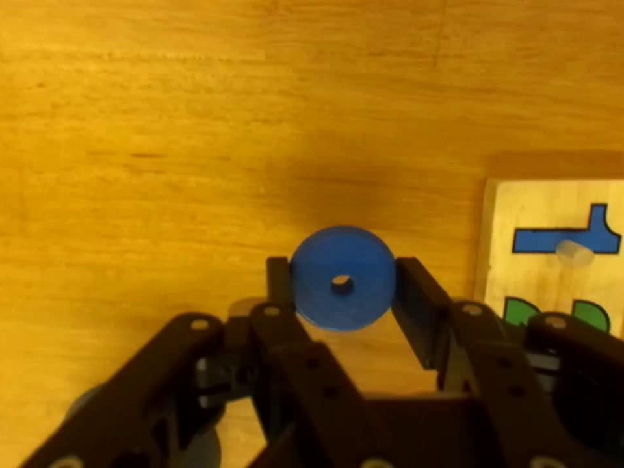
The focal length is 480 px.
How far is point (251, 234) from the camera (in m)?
0.197
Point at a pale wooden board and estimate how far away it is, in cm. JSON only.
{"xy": [526, 203], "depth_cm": 17.7}
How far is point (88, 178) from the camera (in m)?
0.196
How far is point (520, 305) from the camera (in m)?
0.184
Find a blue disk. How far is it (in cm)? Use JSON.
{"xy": [341, 303], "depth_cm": 16.4}
